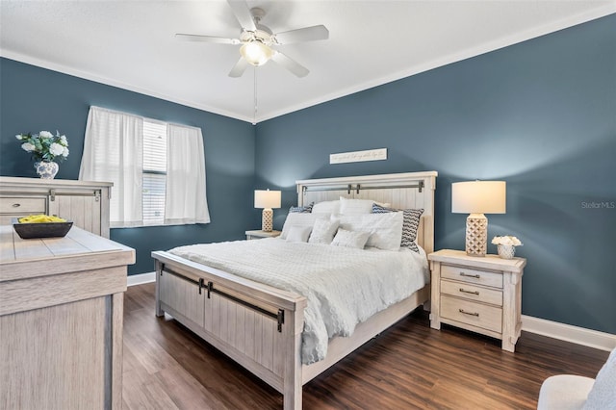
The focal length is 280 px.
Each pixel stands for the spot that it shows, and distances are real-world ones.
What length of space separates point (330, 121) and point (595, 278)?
338 centimetres

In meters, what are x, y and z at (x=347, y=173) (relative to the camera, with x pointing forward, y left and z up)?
(4.07, -0.58, 0.45)

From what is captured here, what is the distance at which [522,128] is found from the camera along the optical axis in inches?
106

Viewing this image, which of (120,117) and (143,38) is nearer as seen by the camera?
(143,38)

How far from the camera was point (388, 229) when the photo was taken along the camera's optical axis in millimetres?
2875

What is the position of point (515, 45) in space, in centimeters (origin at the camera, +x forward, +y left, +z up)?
(273, -202, 155)

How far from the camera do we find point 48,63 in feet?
10.7

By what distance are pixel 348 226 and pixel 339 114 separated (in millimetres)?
1882

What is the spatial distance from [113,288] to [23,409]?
0.98 ft

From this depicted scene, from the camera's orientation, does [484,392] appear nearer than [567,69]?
Yes

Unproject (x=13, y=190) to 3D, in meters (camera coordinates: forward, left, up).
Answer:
(2.68, 2.81, 0.14)

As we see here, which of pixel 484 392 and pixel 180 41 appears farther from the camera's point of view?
pixel 180 41

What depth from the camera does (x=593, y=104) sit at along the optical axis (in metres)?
2.37

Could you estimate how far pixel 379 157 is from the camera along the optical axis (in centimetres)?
372

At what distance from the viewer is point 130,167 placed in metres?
3.89

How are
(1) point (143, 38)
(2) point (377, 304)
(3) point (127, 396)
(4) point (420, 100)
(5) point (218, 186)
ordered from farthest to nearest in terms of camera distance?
(5) point (218, 186)
(4) point (420, 100)
(1) point (143, 38)
(2) point (377, 304)
(3) point (127, 396)

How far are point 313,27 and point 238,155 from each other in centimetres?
343

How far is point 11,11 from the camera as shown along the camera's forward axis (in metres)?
2.37

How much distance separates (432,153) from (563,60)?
1322mm

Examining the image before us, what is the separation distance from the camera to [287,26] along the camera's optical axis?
255 centimetres

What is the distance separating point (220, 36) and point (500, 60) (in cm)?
279

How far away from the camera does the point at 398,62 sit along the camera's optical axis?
321 centimetres

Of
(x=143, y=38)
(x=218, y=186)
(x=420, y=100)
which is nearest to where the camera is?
(x=143, y=38)
